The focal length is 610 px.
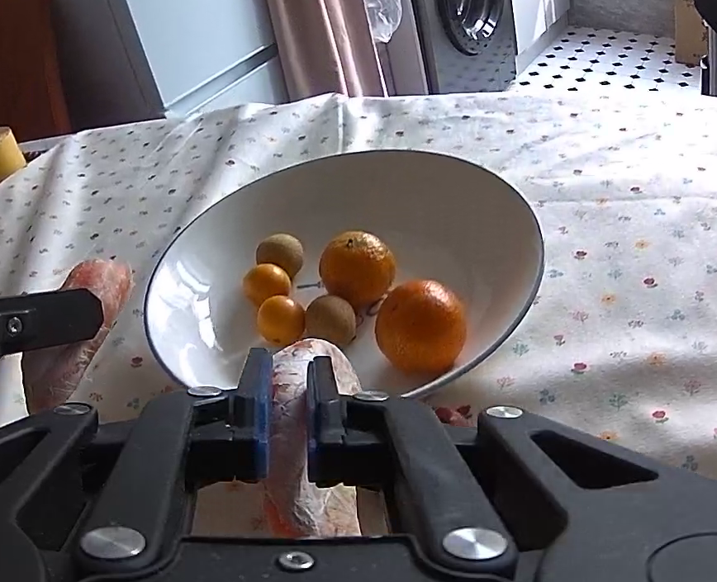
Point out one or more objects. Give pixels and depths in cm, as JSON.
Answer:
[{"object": "flowered tablecloth", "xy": [691, 301], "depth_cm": 28.3}, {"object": "white round bowl", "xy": [443, 186], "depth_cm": 35.6}]

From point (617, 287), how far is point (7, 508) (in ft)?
1.003

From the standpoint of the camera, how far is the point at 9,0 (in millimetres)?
1010

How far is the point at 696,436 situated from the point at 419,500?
0.213m

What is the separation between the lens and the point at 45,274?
0.401 m

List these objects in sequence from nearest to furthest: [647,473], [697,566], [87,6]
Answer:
[697,566] < [647,473] < [87,6]

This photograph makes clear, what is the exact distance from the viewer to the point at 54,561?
0.054 m

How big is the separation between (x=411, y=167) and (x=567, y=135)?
14.4 cm

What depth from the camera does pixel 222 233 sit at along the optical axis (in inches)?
14.34

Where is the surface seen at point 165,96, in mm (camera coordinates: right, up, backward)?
(-353, 356, -1053)

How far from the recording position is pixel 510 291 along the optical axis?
28.3cm

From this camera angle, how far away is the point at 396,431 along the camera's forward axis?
9.1 cm

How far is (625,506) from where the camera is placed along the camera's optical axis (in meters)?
0.064

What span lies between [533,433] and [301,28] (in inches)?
50.70

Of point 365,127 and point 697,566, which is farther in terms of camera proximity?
point 365,127

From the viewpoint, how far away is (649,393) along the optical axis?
254 millimetres

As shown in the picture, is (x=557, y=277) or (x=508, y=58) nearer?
(x=557, y=277)

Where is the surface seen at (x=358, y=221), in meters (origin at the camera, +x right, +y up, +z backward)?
(0.000, 0.042, -0.375)
